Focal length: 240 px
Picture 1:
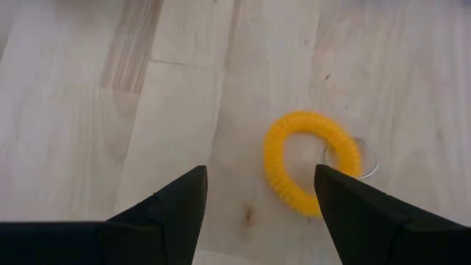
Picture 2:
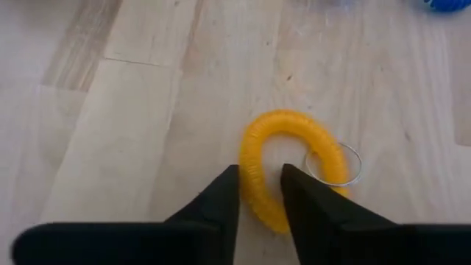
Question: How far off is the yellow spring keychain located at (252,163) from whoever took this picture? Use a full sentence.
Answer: The yellow spring keychain located at (252,163) is at a depth of 8.2 cm.

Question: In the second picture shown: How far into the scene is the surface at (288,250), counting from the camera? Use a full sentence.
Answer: The distance from the camera to the surface at (288,250) comes out to 8.1 cm.

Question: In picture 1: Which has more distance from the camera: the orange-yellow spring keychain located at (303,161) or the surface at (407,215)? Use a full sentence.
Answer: Of the surface at (407,215) and the orange-yellow spring keychain located at (303,161), the one with the larger depth is the orange-yellow spring keychain located at (303,161).

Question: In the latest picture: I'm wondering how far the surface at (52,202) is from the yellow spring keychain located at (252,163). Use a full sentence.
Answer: The surface at (52,202) lies at a distance from the yellow spring keychain located at (252,163) of about 7.1 cm.

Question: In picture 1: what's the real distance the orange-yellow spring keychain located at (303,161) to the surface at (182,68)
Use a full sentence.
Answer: A string stretched from the orange-yellow spring keychain located at (303,161) to the surface at (182,68) would measure 8.8 cm.

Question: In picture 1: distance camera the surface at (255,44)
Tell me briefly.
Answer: The camera depth at the surface at (255,44) is 14.0 cm.

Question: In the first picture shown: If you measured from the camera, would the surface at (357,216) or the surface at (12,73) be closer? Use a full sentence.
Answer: In the depth comparison of the surface at (357,216) and the surface at (12,73), the closer one is the surface at (357,216).

